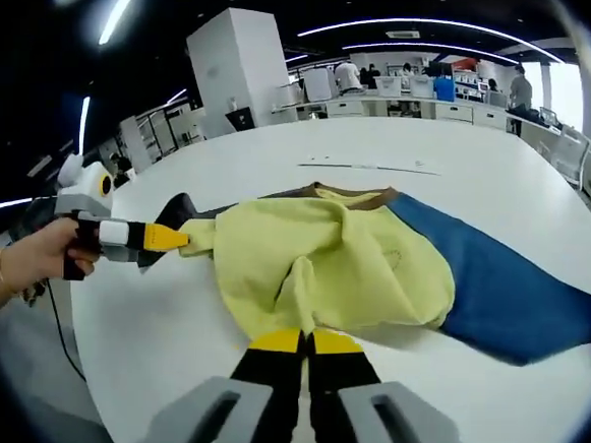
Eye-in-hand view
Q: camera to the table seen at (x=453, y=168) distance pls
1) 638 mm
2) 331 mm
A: 2)
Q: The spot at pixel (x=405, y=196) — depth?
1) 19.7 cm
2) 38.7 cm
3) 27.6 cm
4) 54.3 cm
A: 3)
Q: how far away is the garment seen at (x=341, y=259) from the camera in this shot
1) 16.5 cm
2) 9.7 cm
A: 1)
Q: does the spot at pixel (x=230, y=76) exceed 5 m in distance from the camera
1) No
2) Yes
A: 1)
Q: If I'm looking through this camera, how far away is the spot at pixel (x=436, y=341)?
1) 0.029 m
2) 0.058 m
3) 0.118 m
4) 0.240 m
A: 3)
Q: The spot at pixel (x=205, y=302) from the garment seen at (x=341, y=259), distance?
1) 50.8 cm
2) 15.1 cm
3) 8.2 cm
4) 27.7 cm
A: 2)
